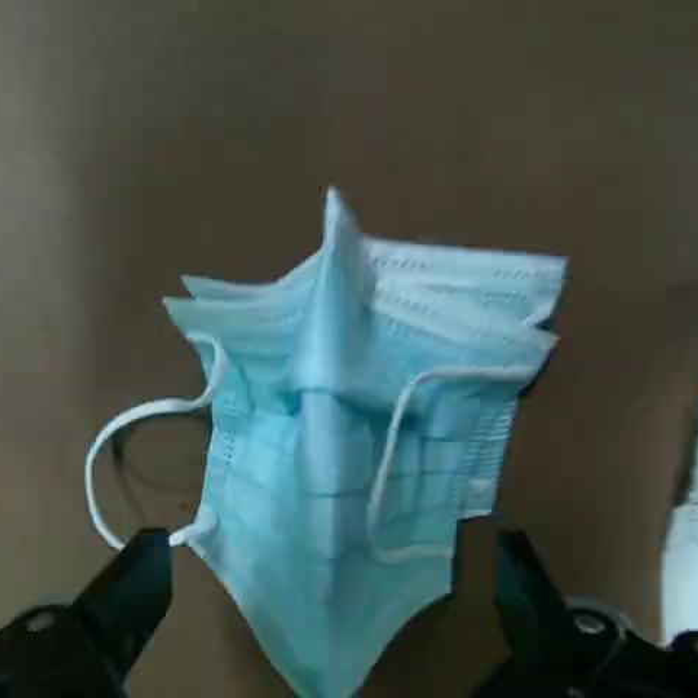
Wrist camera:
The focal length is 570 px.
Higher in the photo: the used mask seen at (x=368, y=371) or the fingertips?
the used mask seen at (x=368, y=371)

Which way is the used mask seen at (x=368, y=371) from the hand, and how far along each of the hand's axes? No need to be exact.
0 in to the right; 2 in up; 0 in forward

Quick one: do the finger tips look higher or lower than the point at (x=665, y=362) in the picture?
lower

